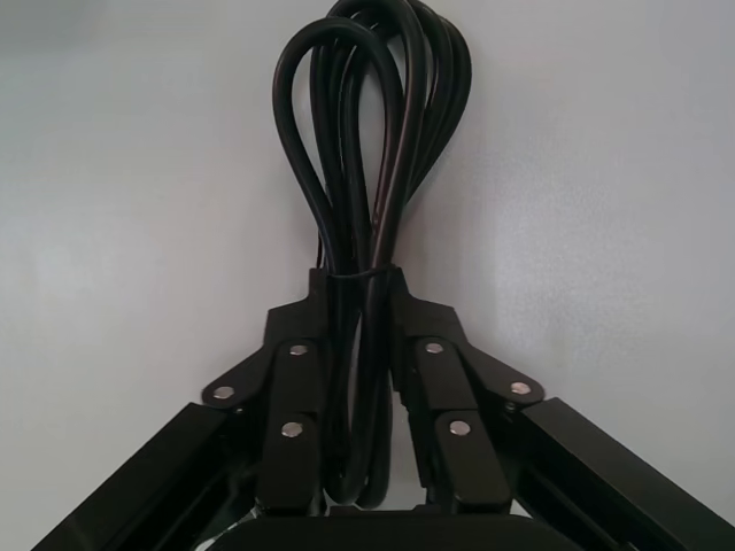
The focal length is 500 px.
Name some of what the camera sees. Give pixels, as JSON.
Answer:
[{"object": "power cord", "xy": [374, 138]}]

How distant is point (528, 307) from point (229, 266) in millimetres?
116

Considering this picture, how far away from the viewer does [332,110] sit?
0.521ft

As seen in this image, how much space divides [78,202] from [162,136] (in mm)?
44

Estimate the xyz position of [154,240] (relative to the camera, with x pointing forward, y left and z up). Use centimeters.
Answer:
(19.5, 8.6, 1.4)

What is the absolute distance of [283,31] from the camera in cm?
18.9

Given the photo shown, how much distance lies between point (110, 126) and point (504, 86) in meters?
0.152

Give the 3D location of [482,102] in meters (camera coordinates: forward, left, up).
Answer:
(0.185, -0.041, 0.062)

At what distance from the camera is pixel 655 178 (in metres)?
0.189

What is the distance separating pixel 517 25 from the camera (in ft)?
0.601

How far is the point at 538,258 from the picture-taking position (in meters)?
0.190

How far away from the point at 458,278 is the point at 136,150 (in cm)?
13.6

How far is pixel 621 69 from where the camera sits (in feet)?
0.608

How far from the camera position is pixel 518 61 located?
0.184 metres

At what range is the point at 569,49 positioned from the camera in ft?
0.605
